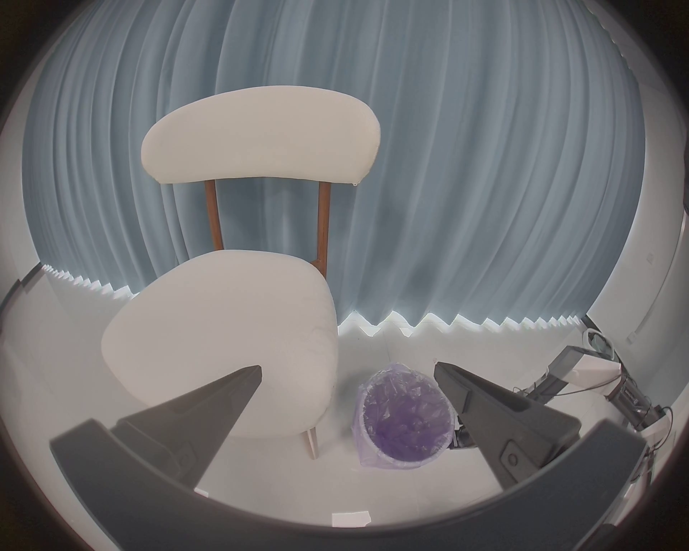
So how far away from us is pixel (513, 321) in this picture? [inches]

35.6 in from the camera.

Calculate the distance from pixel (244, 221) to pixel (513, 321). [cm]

roughly 151.6 cm

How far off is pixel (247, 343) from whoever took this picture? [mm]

The camera is 227 mm from pixel (247, 343).

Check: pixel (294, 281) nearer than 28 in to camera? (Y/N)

Y

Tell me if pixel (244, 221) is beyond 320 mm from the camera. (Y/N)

Y

